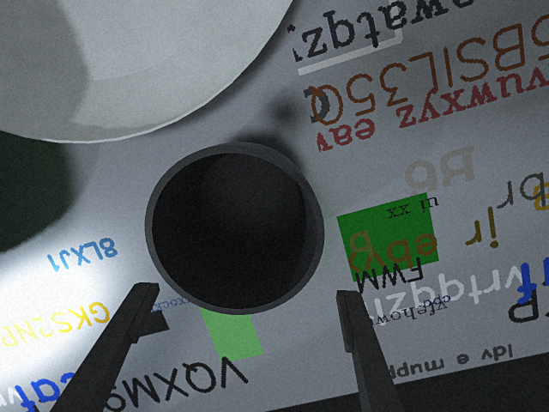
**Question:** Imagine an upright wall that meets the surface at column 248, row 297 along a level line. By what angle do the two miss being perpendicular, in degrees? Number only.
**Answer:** 89

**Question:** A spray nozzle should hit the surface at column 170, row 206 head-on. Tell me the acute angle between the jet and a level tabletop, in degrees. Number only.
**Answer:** 3

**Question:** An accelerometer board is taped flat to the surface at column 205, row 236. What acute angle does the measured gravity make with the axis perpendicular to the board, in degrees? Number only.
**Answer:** 81

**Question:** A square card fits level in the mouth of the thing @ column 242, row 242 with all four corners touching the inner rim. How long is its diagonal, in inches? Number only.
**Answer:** 2.8

